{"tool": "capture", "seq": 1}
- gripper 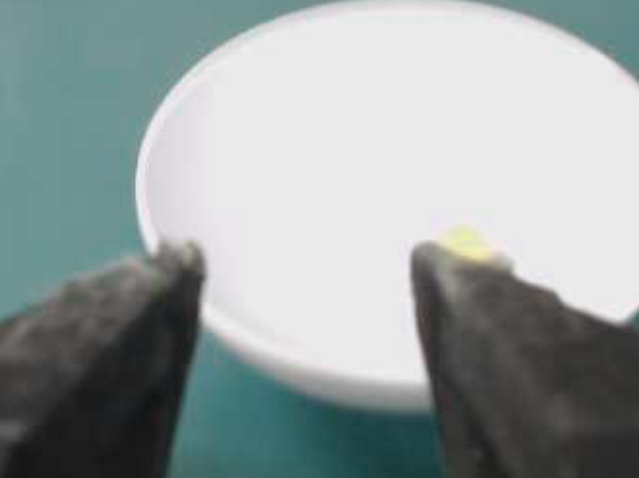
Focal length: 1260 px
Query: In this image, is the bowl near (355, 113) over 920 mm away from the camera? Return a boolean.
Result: false
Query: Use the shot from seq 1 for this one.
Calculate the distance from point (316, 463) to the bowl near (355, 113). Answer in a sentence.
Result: Taking depth into account, point (316, 463) and the bowl near (355, 113) are 122 mm apart.
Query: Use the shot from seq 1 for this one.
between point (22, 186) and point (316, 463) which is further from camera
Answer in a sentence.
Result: Of point (22, 186) and point (316, 463), the one sitting further away is point (22, 186).
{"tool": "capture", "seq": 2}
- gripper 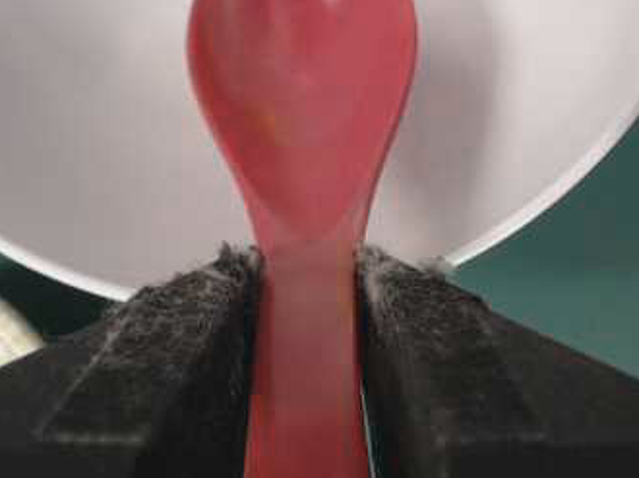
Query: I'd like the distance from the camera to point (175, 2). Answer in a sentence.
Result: The depth of point (175, 2) is 244 mm.
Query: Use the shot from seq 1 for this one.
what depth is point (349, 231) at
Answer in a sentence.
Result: The image puts point (349, 231) at a depth of 414 mm.
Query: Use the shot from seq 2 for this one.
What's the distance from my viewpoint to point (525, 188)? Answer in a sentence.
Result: The distance between the camera and point (525, 188) comes out to 186 mm.
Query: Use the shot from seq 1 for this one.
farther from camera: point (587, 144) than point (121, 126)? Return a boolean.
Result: false
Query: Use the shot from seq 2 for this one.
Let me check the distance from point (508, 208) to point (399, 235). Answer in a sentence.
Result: The actual distance between point (508, 208) and point (399, 235) is close to 19 mm.
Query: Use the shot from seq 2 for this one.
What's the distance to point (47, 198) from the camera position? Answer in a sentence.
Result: Measured from the camera, point (47, 198) is 213 mm away.
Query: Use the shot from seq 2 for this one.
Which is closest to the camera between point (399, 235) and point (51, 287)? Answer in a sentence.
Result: In the depth comparison of point (399, 235) and point (51, 287), the closer one is point (399, 235).
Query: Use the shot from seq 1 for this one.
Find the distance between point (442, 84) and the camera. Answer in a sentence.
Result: Relative to the camera, point (442, 84) sits at a depth of 420 mm.
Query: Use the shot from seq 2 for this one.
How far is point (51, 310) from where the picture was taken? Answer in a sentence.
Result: From the look of it, point (51, 310) is 284 mm from the camera.
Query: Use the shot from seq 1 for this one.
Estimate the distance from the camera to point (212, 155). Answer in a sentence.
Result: The range from the camera to point (212, 155) is 392 mm.
